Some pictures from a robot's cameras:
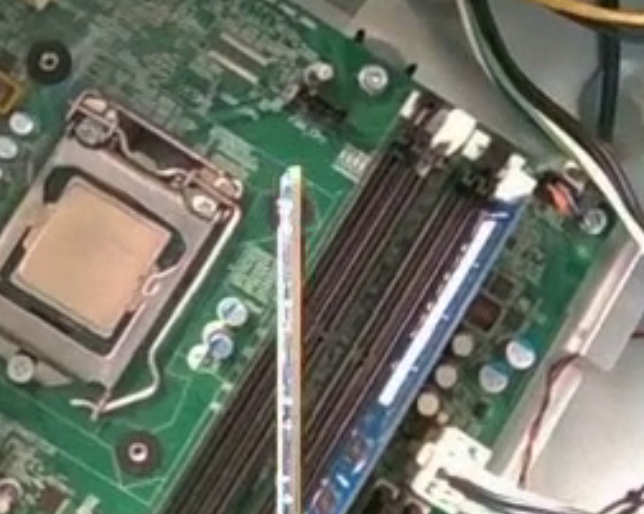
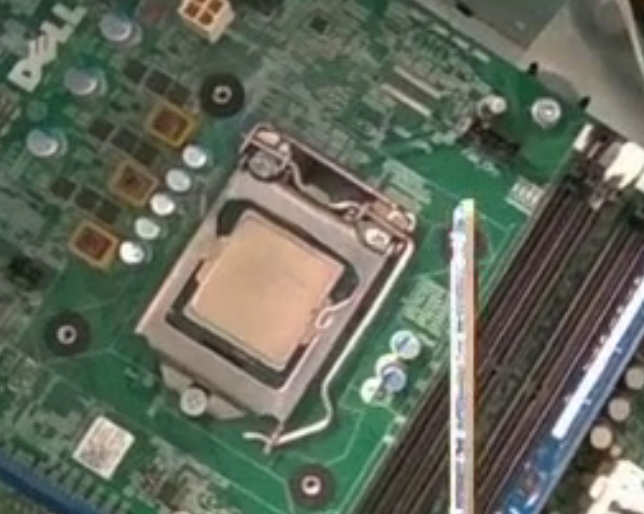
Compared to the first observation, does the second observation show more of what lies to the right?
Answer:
no
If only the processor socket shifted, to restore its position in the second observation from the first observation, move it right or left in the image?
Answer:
right
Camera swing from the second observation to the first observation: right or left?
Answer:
right
